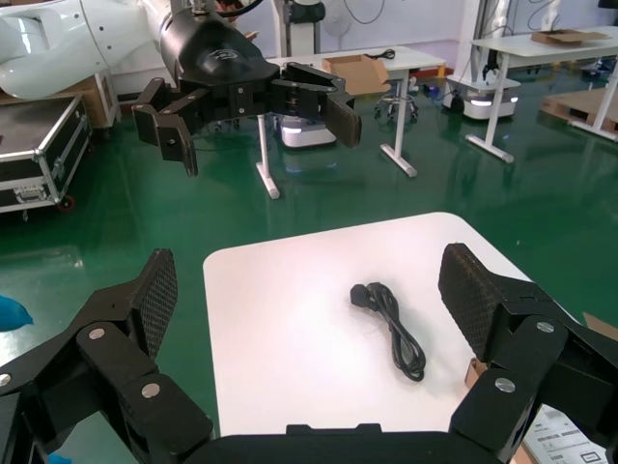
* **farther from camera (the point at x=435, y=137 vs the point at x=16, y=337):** the point at x=435, y=137
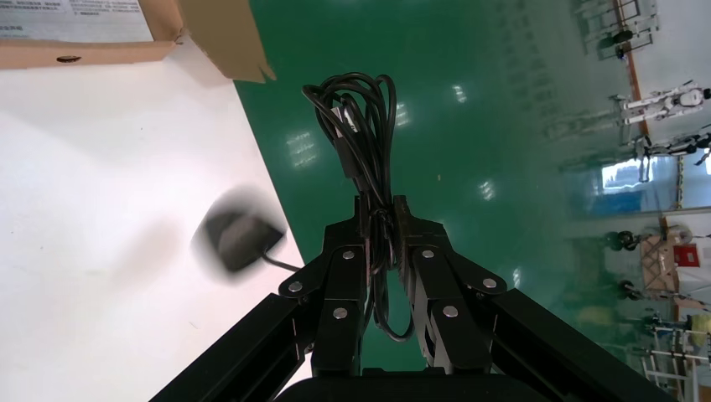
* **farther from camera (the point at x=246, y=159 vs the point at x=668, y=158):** the point at x=668, y=158
